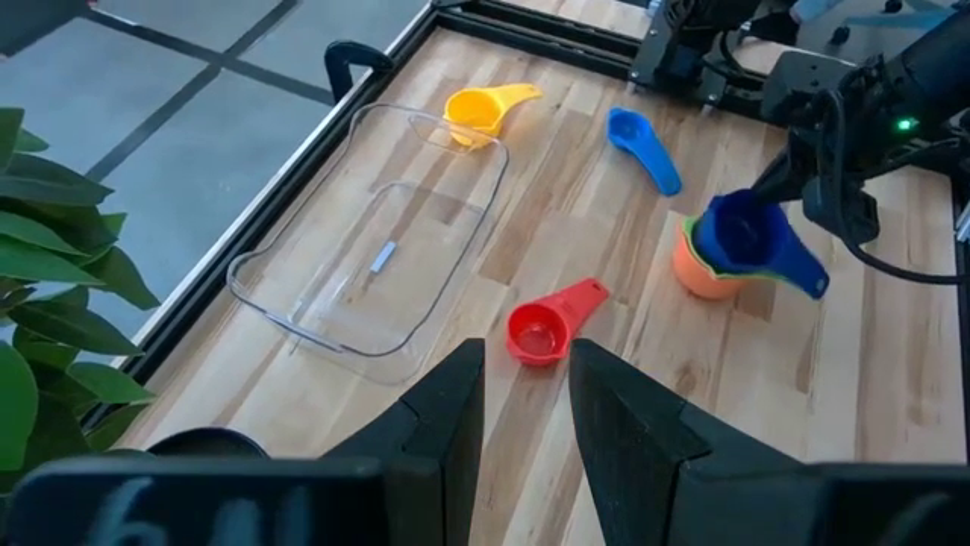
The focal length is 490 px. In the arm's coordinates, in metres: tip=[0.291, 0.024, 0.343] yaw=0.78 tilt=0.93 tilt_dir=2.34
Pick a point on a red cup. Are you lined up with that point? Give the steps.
Red cup: at (547, 320)
Spot straight below the gripper: (496, 534)
Error right in the picture ≈ 0.053 m
Error up in the picture ≈ 0.187 m
Picture right, in the arm's axes = (cos(yaw), sin(yaw)) = (cos(0.78), sin(0.78)) = (0.711, 0.703)
Picture up, in the arm's axes = (-sin(yaw), cos(yaw)) = (-0.703, 0.711)
Move = error right × picture right + error up × picture up = 0.053 × (0.711, 0.703) + 0.187 × (-0.703, 0.711) = (-0.094, 0.170) m
New position = tip + move = (0.291, 0.024) + (-0.094, 0.170) = (0.197, 0.194) m
Length of the move = √((-0.094)² + 0.170²) = 0.194 m
Lined up (within 0.02 m)? 0.194 ≥ 0.02, so no
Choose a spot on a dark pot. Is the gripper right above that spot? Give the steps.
Dark pot: at (209, 440)
Spot straight below the gripper: (496, 534)
Error right in the picture ≈ -0.208 m
Error up in the picture ≈ 0.050 m
Picture right, in the arm's axes = (cos(yaw), sin(yaw)) = (cos(0.78), sin(0.78)) = (0.711, 0.703)
Picture up, in the arm's axes = (-sin(yaw), cos(yaw)) = (-0.703, 0.711)
Move = error right × picture right + error up × picture up = -0.208 × (0.711, 0.703) + 0.050 × (-0.703, 0.711) = (-0.183, -0.111) m
New position = tip + move = (0.291, 0.024) + (-0.183, -0.111) = (0.108, -0.087) m
Length of the move = √((-0.183)² + (-0.111)²) = 0.214 m
Lined up (within 0.02 m)? 0.214 ≥ 0.02, so no
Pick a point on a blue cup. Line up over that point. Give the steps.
Blue cup: at (746, 240)
Spot straight below the gripper: (496, 534)
Error right in the picture ≈ 0.239 m
Error up in the picture ≈ 0.239 m
Picture right, in the arm's axes = (cos(yaw), sin(yaw)) = (cos(0.78), sin(0.78)) = (0.711, 0.703)
Picture up, in the arm's axes = (-sin(yaw), cos(yaw)) = (-0.703, 0.711)
Move = error right × picture right + error up × picture up = 0.239 × (0.711, 0.703) + 0.239 × (-0.703, 0.711) = (0.002, 0.338) m
New position = tip + move = (0.291, 0.024) + (0.002, 0.338) = (0.293, 0.362) m
Length of the move = √(0.002² + 0.338²) = 0.338 m
Lined up before the move (within 0.02 m)? 0.338 ≥ 0.02, so no
